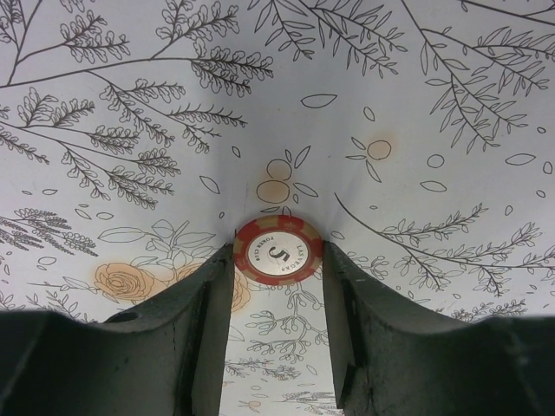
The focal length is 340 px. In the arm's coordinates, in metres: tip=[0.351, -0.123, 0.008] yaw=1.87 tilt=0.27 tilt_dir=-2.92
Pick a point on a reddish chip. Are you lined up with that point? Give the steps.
Reddish chip: pixel (277, 250)
Where the gripper would land: (278, 253)
Offset right in the picture ≈ 0.000 m
Offset up in the picture ≈ 0.004 m
Picture right, in the arm's axes = (cos(yaw), sin(yaw)) = (cos(1.87), sin(1.87)) = (-0.295, 0.956)
Picture up, in the arm's axes = (-sin(yaw), cos(yaw)) = (-0.956, -0.295)
Move = offset right · picture right + offset up · picture up = 0.000 · (-0.295, 0.956) + 0.004 · (-0.956, -0.295) = (-0.004, -0.001) m
Goal = tip + move = (0.351, -0.123) + (-0.004, -0.001) = (0.347, -0.124) m
Distance to move = √((-0.004)² + (-0.001)²) = 0.004 m
Lined up (within 0.02 m)? 0.004 < 0.02, so yes
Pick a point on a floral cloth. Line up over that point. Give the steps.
Floral cloth: pixel (417, 131)
Where the gripper would land: (278, 253)
Offset right in the picture ≈ 0.050 m
Offset up in the picture ≈ 0.056 m
Picture right, in the arm's axes = (cos(yaw), sin(yaw)) = (cos(1.87), sin(1.87)) = (-0.295, 0.956)
Picture up, in the arm's axes = (-sin(yaw), cos(yaw)) = (-0.956, -0.295)
Move = offset right · picture right + offset up · picture up = 0.050 · (-0.295, 0.956) + 0.056 · (-0.956, -0.295) = (-0.068, 0.031) m
Goal = tip + move = (0.351, -0.123) + (-0.068, 0.031) = (0.283, -0.092) m
Distance to move = √((-0.068)² + 0.031²) = 0.075 m
Lined up to begin with (within 0.02 m)? 0.075 ≥ 0.02, so no
